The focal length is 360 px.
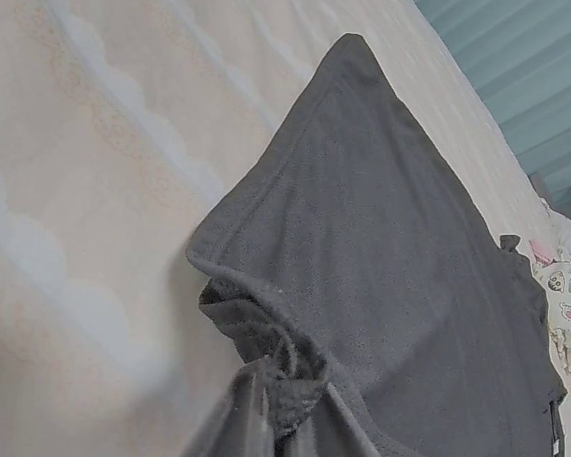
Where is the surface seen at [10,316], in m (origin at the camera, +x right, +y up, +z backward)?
(-0.080, -0.028, -0.091)

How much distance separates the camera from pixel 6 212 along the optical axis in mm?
96

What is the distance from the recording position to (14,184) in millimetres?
100

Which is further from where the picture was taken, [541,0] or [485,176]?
[541,0]

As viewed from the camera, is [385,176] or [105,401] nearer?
[105,401]

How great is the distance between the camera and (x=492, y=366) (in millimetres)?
320

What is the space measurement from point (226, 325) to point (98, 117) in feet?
0.311

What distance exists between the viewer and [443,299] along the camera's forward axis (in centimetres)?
28.3

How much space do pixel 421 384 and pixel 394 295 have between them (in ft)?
0.197

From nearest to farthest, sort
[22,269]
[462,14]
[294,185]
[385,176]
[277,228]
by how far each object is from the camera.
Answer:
[22,269]
[277,228]
[294,185]
[385,176]
[462,14]

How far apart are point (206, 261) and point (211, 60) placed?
126 mm

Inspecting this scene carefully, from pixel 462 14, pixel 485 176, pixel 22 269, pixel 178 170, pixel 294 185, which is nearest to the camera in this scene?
pixel 22 269

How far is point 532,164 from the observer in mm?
1672

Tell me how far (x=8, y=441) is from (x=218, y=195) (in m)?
0.123

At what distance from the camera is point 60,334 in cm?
10.0

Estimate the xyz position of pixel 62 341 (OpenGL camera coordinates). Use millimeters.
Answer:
(-67, -36, -100)

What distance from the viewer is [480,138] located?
0.786 meters

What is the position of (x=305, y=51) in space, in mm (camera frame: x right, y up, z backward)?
(18, 150, -288)

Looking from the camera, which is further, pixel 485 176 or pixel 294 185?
pixel 485 176

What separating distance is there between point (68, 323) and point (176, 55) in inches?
5.59

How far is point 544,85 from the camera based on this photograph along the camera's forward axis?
1.387 meters

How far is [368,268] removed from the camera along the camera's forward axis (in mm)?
222

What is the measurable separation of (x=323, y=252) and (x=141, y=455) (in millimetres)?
132
